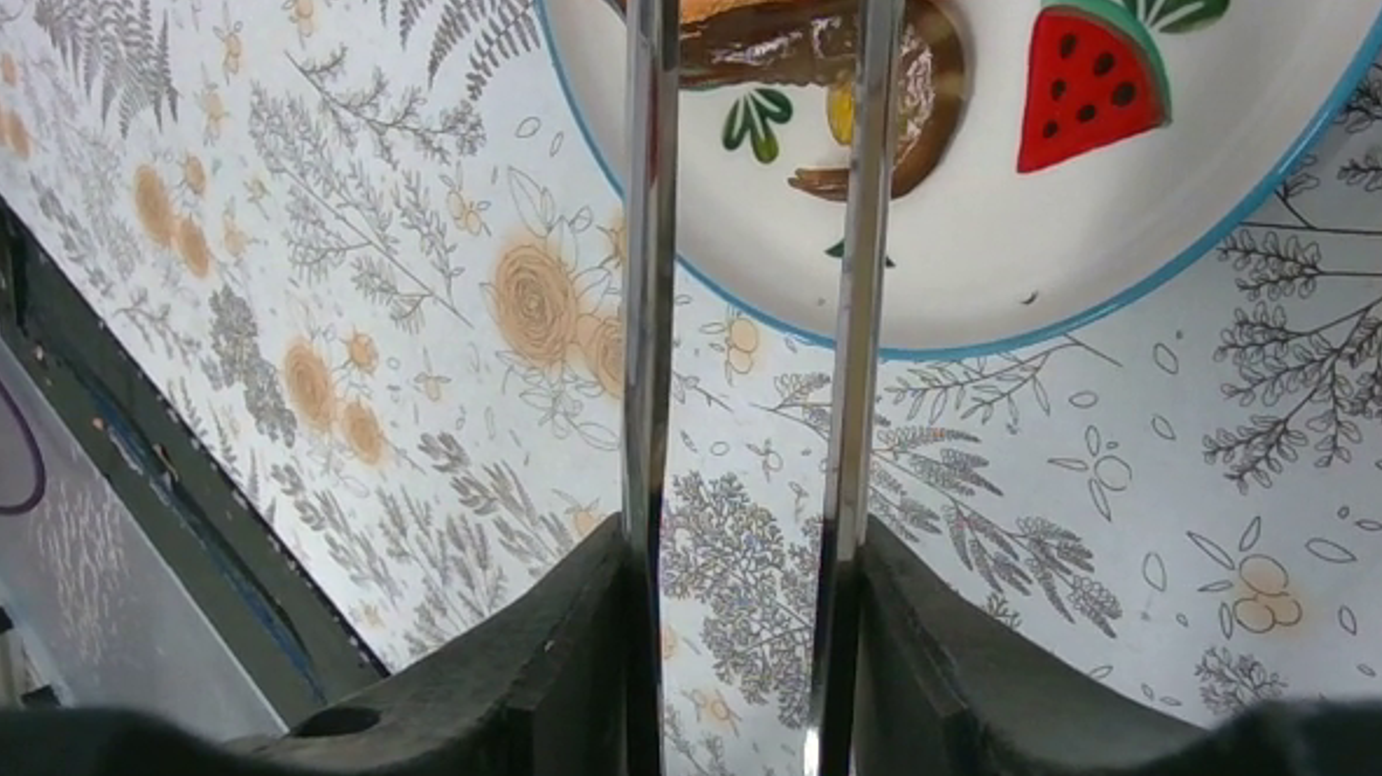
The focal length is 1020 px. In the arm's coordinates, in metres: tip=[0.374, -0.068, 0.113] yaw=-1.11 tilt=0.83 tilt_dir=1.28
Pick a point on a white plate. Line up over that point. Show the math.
White plate: at (1025, 248)
Where the gripper would land: (1046, 362)
Gap right in the image ≈ -0.002 m
Gap up in the image ≈ 0.028 m
Image right, in the arm's axes = (cos(yaw), sin(yaw)) = (cos(-1.11), sin(-1.11)) = (0.445, -0.896)
Image up, in the arm's axes = (-sin(yaw), cos(yaw)) = (0.896, 0.445)
Move = gap right * image right + gap up * image up = -0.002 * (0.445, -0.896) + 0.028 * (0.896, 0.445) = (0.024, 0.014) m
Goal = tip + move = (0.374, -0.068) + (0.024, 0.014) = (0.398, -0.054) m
Distance to move = sqrt(0.024^2 + 0.014^2) = 0.028 m
Lined up to begin with (within 0.02 m)? 0.028 >= 0.02, so no
